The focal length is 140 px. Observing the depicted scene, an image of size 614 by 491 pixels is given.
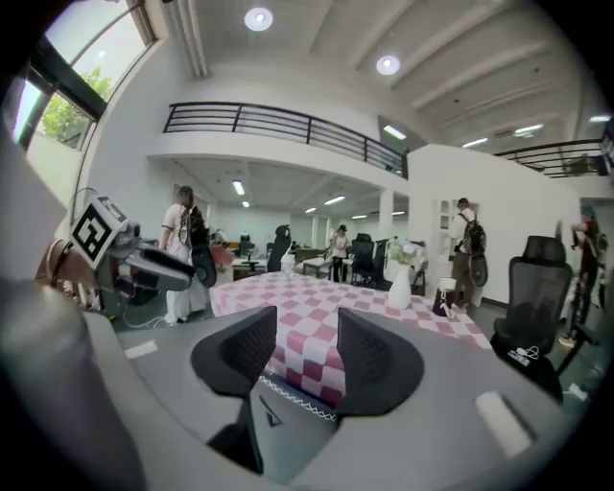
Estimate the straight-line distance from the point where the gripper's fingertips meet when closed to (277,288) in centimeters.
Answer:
72.3

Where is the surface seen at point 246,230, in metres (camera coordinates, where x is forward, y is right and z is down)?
(6.341, -2.733, -0.409)

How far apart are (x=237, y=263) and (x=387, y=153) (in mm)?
4678

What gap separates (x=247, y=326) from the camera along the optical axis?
68mm

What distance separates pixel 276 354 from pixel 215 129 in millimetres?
3591

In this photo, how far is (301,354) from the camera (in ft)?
1.23

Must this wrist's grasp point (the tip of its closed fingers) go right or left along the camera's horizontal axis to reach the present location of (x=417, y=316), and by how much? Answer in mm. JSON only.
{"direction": "right", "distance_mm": 474}

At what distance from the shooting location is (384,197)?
3.36 meters

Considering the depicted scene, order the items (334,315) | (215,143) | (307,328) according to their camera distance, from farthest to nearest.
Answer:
(215,143), (334,315), (307,328)

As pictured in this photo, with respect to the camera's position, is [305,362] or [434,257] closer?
[305,362]

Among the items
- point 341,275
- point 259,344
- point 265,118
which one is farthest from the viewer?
point 341,275

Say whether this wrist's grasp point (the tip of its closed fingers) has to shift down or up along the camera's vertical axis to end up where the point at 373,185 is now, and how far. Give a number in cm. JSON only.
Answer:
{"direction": "up", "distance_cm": 138.2}

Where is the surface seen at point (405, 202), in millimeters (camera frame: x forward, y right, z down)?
(3984, 3156, -1165)

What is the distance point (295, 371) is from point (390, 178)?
13.887 feet

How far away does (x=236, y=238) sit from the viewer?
6.17 metres

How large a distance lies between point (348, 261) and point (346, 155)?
7.873 feet

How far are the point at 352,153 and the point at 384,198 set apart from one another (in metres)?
1.36

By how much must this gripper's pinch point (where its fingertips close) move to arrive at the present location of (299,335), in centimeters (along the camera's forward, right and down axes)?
(29.6, -1.1, 24.6)

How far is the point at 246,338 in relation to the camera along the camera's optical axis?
0.07 meters

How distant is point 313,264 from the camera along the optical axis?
10.253ft

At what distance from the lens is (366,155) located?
320.8 cm

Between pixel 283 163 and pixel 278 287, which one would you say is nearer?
pixel 278 287

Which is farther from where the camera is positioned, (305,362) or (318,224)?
(318,224)

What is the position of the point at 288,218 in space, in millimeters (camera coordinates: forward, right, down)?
(6860, -837, -1030)

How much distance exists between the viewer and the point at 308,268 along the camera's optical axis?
3129 millimetres

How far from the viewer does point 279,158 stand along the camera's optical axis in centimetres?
249.0

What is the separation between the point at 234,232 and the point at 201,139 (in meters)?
4.58
